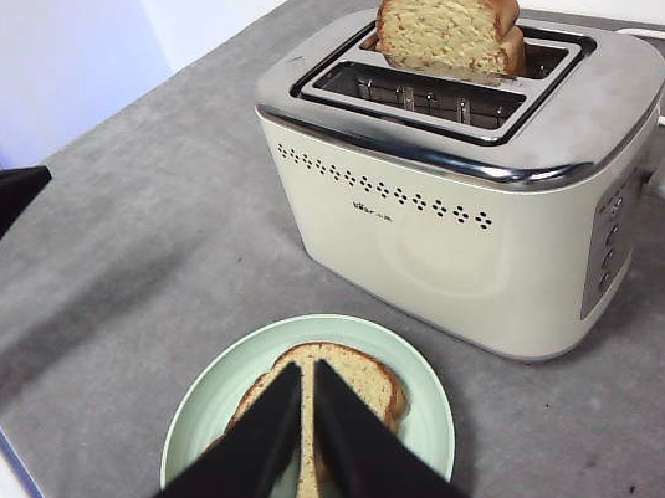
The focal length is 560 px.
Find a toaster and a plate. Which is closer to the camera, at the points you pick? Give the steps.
Toaster: at (472, 198), depth ≈ 30.3 cm
Plate: at (208, 406), depth ≈ 43.7 cm
Comparison: 30.3 < 43.7
Answer: toaster
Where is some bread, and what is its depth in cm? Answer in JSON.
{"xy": [445, 18], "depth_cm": 36.5}
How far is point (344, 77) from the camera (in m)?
0.40
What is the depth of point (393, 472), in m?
0.08
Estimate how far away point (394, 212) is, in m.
0.36
